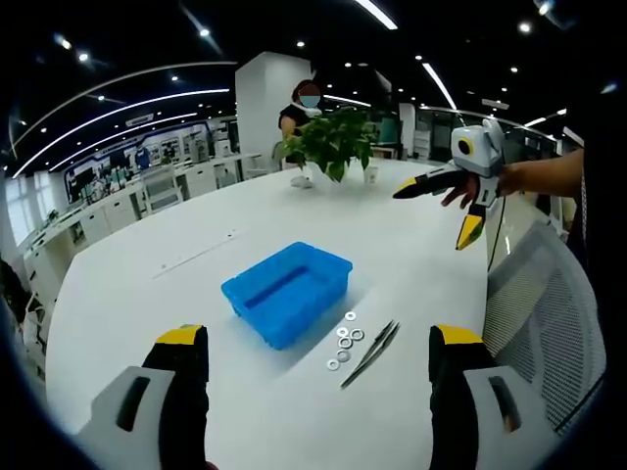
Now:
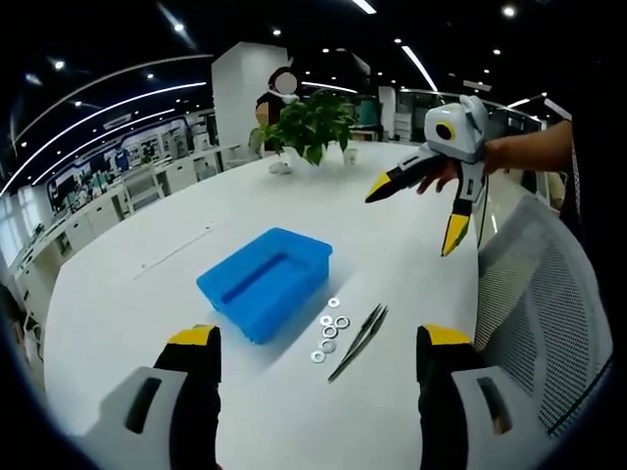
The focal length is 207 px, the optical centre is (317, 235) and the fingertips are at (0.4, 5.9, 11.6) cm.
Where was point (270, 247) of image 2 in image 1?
[293, 259]
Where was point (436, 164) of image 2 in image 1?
[459, 179]
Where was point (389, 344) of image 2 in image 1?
[400, 355]
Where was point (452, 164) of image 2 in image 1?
[472, 180]
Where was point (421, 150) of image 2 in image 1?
[447, 164]
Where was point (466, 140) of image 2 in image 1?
[483, 155]
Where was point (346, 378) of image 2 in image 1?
[358, 385]
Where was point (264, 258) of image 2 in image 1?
[286, 270]
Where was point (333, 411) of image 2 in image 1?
[344, 415]
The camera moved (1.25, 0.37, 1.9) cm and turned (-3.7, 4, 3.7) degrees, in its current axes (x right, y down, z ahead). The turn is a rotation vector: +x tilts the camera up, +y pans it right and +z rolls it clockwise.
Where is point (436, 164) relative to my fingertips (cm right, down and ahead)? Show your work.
Same point in image 1: (459, 179)
Lens distortion: too large to triangulate
Depth by eye ~ 23.8 cm
Right of the camera ~ 16.2 cm
Down from the camera ~ -9.7 cm
Offset = (right, down, depth) - fingertips = (16.2, -9.7, 23.8) - (0.4, 5.9, 11.6) = (15.8, -15.6, 12.2) cm
Would the fingertips close on that exact spot? no
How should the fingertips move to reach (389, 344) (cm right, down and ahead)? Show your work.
Same point in image 1: (400, 355)
Lens distortion: too large to triangulate
Depth by eye ~ 20.7 cm
Right of the camera ~ 8.3 cm
Down from the camera ~ 12.6 cm
Offset = (right, down, depth) - fingertips = (8.3, 12.6, 20.7) - (0.4, 5.9, 11.6) = (7.9, 6.7, 9.1) cm
Would the fingertips close on that exact spot? no
